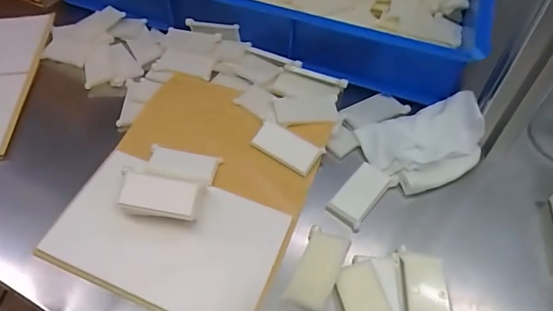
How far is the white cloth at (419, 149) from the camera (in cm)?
47.2
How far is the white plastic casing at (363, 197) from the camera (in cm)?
45.0
